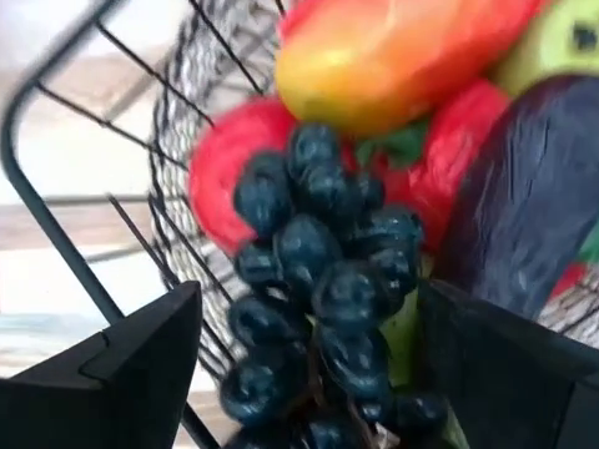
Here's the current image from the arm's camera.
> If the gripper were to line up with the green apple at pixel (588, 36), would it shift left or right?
right
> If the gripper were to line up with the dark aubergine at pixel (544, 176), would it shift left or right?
right
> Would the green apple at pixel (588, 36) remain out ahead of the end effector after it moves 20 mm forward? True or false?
true
